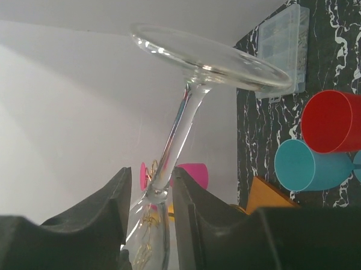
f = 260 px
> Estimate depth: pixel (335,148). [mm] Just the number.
375
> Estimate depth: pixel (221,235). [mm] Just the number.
45
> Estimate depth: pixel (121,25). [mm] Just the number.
814
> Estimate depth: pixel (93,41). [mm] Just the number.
837
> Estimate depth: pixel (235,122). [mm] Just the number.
976
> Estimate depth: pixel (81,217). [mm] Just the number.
73
